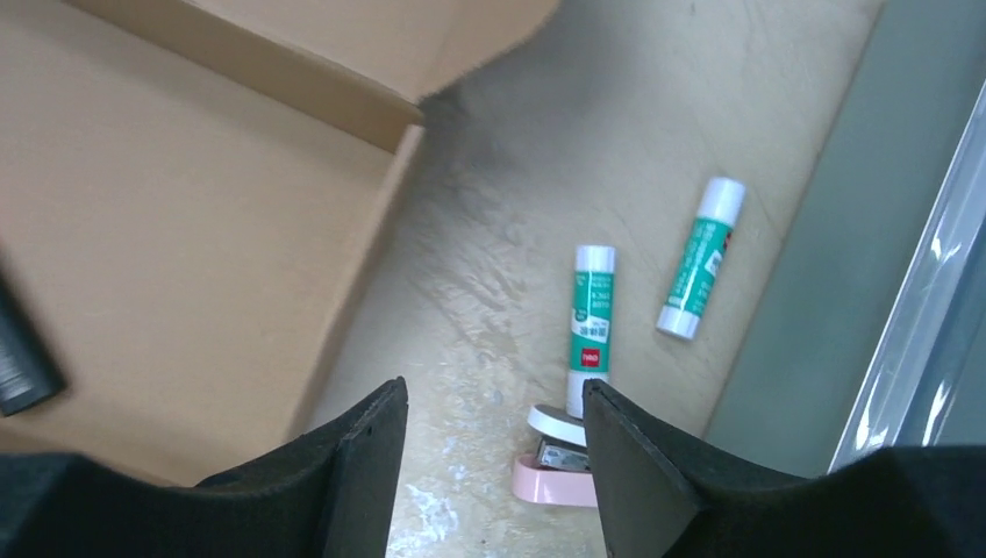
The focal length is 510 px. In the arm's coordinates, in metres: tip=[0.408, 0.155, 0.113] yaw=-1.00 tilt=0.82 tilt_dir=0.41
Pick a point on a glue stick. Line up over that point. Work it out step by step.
Glue stick: pixel (593, 256)
Where the gripper would land: (463, 337)
Offset right in the picture ≈ 0.060 m
Offset up in the picture ≈ 0.039 m
Picture right, in the arm's axes = (cos(yaw), sin(yaw)) = (cos(-1.00), sin(-1.00)) = (0.540, -0.841)
Picture up, in the arm's axes = (-sin(yaw), cos(yaw)) = (0.841, 0.540)
Move = offset right × picture right + offset up × picture up = 0.060 × (0.540, -0.841) + 0.039 × (0.841, 0.540) = (0.065, -0.029) m
New position = tip + move = (0.408, 0.155) + (0.065, -0.029) = (0.473, 0.126) m
Distance to move = √(0.065² + (-0.029)²) = 0.071 m
Lined up before the move (within 0.02 m)? 0.071 ≥ 0.02, so no
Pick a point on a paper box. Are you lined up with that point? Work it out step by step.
Paper box: pixel (200, 191)
Where the gripper would land: (463, 337)
Offset right in the picture ≈ -0.119 m
Offset up in the picture ≈ 0.067 m
Picture right, in the arm's axes = (cos(yaw), sin(yaw)) = (cos(-1.00), sin(-1.00)) = (0.540, -0.841)
Picture up, in the arm's axes = (-sin(yaw), cos(yaw)) = (0.841, 0.540)
Move = offset right × picture right + offset up × picture up = -0.119 × (0.540, -0.841) + 0.067 × (0.841, 0.540) = (-0.008, 0.136) m
New position = tip + move = (0.408, 0.155) + (-0.008, 0.136) = (0.400, 0.291) m
Distance to move = √((-0.008)² + 0.136²) = 0.136 m
Lined up (within 0.02 m)? 0.136 ≥ 0.02, so no
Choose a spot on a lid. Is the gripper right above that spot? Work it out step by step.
Lid: pixel (408, 43)
Where the gripper would land: (463, 337)
Offset right in the picture ≈ -0.026 m
Offset up in the picture ≈ 0.114 m
Picture right, in the arm's axes = (cos(yaw), sin(yaw)) = (cos(-1.00), sin(-1.00)) = (0.540, -0.841)
Picture up, in the arm's axes = (-sin(yaw), cos(yaw)) = (0.841, 0.540)
Move = offset right × picture right + offset up × picture up = -0.026 × (0.540, -0.841) + 0.114 × (0.841, 0.540) = (0.082, 0.083) m
New position = tip + move = (0.408, 0.155) + (0.082, 0.083) = (0.490, 0.238) m
Distance to move = √(0.082² + 0.083²) = 0.117 m
Lined up (within 0.02 m)? 0.117 ≥ 0.02, so no
